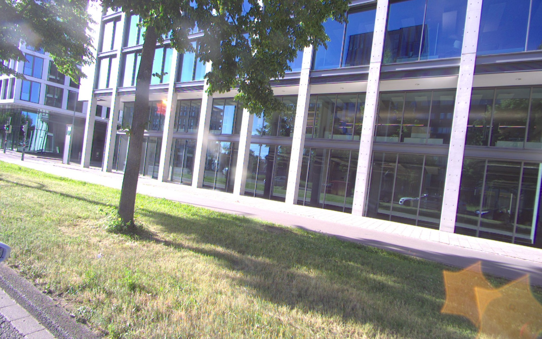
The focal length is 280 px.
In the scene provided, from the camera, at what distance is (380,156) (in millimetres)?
16550

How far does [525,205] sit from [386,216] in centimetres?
618

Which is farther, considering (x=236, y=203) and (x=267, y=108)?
(x=236, y=203)

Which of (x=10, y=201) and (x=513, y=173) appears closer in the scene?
(x=10, y=201)

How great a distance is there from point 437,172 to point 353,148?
4257mm

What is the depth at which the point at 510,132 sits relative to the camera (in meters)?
20.4

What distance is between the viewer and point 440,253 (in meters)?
7.67

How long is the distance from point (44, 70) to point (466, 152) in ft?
169

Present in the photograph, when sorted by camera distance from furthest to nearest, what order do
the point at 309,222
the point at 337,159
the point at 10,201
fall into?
the point at 337,159 → the point at 309,222 → the point at 10,201

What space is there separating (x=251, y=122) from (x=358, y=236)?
10939 mm

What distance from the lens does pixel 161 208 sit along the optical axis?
879 centimetres

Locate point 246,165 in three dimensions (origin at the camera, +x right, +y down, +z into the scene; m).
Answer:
(-1.64, -0.70, 17.57)

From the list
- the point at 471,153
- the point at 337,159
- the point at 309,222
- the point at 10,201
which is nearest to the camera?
the point at 10,201

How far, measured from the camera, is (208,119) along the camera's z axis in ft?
63.9

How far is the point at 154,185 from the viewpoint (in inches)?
707

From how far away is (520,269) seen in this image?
705cm

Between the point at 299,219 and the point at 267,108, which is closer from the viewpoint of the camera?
the point at 267,108

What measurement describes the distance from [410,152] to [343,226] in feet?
21.7

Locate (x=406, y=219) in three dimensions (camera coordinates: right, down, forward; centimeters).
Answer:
(769, 234, 1590)

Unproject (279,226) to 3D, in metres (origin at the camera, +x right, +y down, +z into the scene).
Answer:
(0.23, 1.48, 8.72)

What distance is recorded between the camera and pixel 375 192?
16.6 metres

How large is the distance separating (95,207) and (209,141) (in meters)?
14.4

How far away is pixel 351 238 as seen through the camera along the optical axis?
27.0 feet
